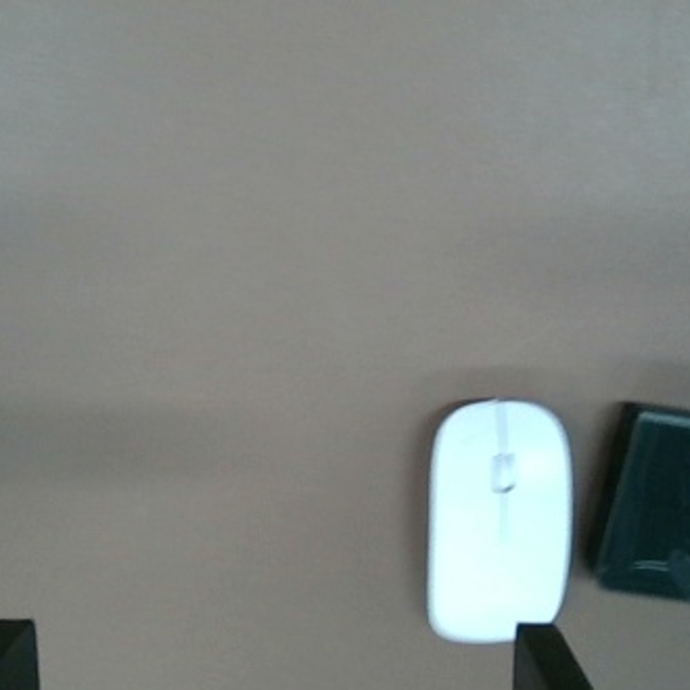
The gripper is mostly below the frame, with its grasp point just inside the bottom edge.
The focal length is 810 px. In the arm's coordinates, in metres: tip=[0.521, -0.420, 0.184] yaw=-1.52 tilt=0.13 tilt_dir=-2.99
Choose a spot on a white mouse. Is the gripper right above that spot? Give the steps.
White mouse: pixel (498, 550)
Spot straight below the gripper: (295, 411)
Error right in the picture ≈ 0.082 m
Error up in the picture ≈ -0.055 m
Picture right, in the arm's axes = (cos(yaw), sin(yaw)) = (cos(-1.52), sin(-1.52)) = (0.051, -0.999)
Picture up, in the arm's axes = (-sin(yaw), cos(yaw)) = (0.999, 0.051)
Move = error right * picture right + error up * picture up = 0.082 * (0.051, -0.999) + (-0.055) * (0.999, 0.051) = (-0.051, -0.085) m
Target = tip + move = (0.521, -0.420) + (-0.051, -0.085) = (0.470, -0.505) m
Distance to move = sqrt((-0.051)^2 + (-0.085)^2) = 0.099 m
Lined up (within 0.02 m)? 0.099 >= 0.02, so no
